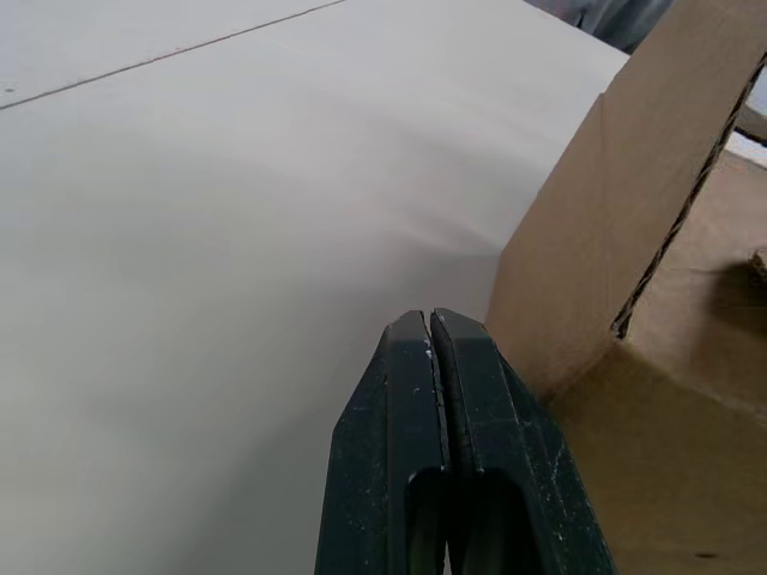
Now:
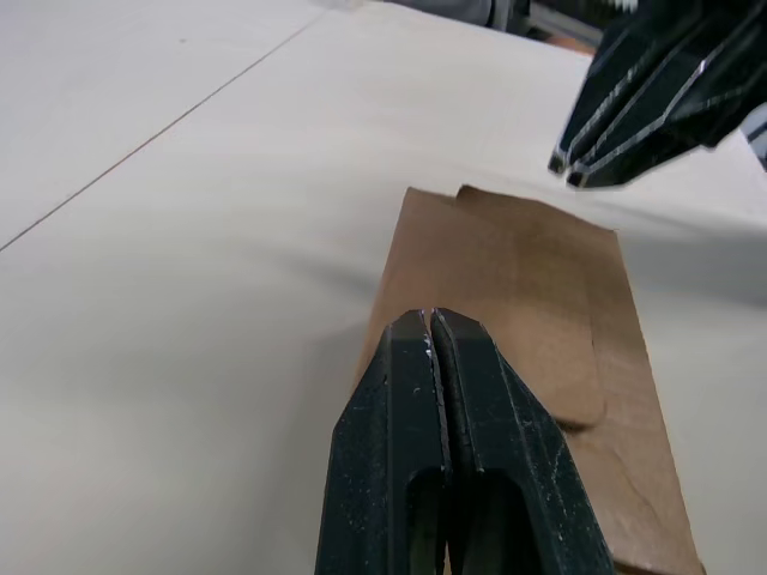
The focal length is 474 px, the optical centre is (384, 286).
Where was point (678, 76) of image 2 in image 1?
moved
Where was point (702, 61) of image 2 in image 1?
out of view
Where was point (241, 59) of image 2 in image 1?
out of view
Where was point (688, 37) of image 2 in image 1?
out of view
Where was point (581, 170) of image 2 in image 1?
moved
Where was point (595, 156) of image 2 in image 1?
moved
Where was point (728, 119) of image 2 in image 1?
out of view
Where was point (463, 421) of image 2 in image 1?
on the gripper
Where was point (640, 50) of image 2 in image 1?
moved
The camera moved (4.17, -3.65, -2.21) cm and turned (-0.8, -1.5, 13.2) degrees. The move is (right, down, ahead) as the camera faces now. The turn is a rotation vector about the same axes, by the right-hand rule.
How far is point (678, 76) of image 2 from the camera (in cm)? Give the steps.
Match in image 1: it moved, so can't triangulate
Depth by eye ≈ 9.3 cm
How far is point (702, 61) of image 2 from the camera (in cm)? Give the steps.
Match in image 1: out of view, so can't triangulate
Depth by eye ≈ 9.4 cm
